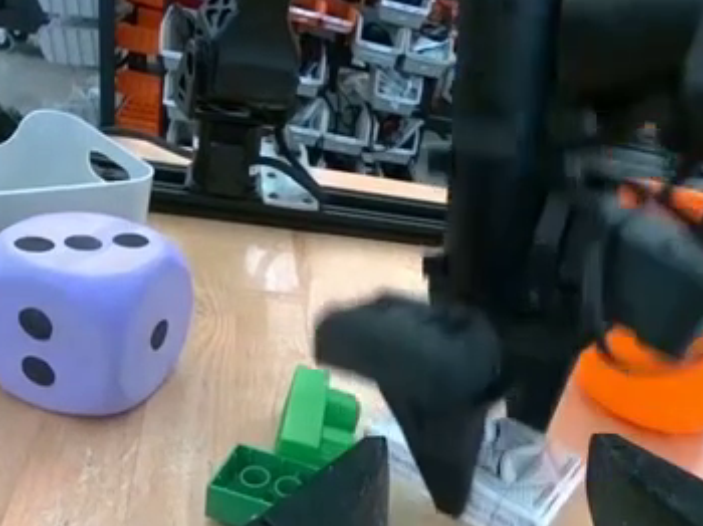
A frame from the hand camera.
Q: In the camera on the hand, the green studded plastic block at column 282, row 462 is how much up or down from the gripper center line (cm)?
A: 9.8 centimetres down
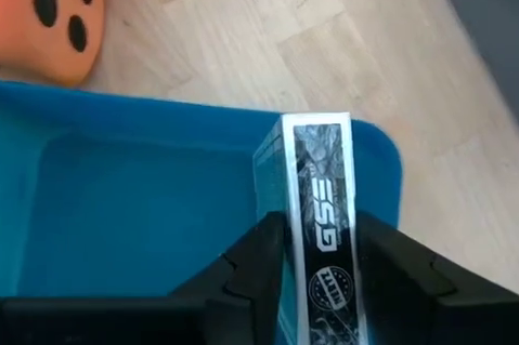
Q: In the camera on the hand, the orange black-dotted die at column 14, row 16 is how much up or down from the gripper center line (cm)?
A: 6.2 centimetres up
